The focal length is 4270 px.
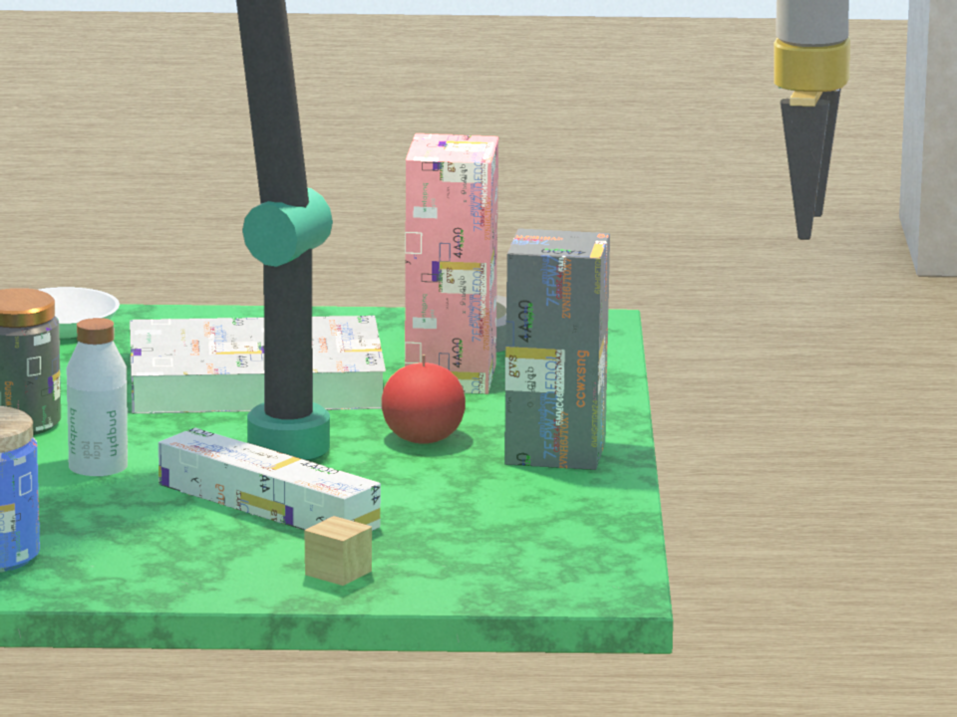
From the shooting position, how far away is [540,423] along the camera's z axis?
3507 millimetres

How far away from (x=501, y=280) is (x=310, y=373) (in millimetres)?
3040

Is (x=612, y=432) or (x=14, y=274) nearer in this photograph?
(x=612, y=432)

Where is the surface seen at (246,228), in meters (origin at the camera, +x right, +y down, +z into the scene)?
(-0.188, -0.106, 3.470)

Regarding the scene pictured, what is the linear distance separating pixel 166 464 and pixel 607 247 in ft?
1.318

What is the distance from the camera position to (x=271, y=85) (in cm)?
343.2

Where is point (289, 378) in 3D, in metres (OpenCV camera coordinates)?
(-0.155, 0.017, 3.508)

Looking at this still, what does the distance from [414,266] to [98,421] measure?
33.7 centimetres

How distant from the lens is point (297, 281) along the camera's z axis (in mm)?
3482

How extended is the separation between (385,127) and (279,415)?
12.595 feet

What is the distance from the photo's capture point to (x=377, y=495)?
3376mm

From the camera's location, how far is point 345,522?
10.821 feet

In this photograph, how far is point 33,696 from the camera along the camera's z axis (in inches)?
198.91

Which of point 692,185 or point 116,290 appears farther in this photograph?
point 692,185

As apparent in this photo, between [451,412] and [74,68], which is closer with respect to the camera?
[451,412]

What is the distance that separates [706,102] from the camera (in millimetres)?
7507

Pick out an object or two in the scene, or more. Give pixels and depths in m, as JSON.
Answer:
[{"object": "book", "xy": [235, 364], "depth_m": 3.647}]

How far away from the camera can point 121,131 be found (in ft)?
23.926
